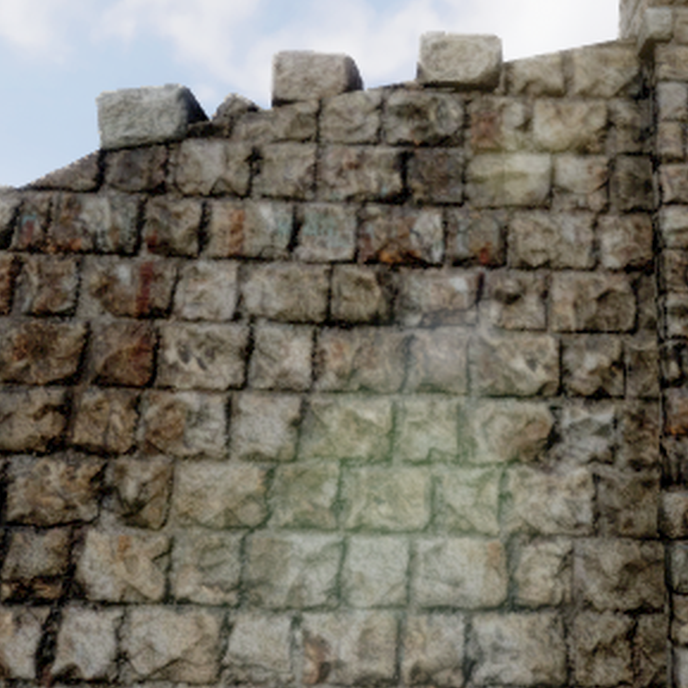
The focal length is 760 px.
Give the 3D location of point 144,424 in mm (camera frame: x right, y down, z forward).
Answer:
(-1344, 515, 5834)

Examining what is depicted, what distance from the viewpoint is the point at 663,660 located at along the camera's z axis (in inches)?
204

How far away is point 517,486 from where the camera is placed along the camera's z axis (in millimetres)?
5434

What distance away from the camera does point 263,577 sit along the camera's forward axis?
5.61 meters

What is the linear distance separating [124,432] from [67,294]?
1104mm

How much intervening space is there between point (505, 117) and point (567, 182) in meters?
0.72

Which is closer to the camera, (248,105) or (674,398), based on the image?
(674,398)

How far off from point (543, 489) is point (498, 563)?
0.58 metres

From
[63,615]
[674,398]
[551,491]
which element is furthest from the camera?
[63,615]

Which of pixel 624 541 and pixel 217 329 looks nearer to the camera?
pixel 624 541

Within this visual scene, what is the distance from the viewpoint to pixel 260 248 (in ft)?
19.3

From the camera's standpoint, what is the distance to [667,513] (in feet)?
16.5

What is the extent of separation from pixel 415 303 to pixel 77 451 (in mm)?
2548

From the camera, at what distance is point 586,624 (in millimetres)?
5281

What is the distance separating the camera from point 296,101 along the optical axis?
5989 mm

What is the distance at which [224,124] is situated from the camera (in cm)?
602

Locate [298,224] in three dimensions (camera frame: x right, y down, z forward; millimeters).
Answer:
(-315, -931, 5856)

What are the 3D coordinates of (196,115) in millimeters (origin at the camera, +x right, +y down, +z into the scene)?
(-1155, -1870, 6246)

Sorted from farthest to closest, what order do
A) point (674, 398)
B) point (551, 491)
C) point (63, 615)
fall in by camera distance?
point (63, 615), point (551, 491), point (674, 398)

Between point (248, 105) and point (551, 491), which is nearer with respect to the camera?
point (551, 491)

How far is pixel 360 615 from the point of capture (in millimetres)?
5492

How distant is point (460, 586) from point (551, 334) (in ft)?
6.07

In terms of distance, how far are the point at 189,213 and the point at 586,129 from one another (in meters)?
3.14
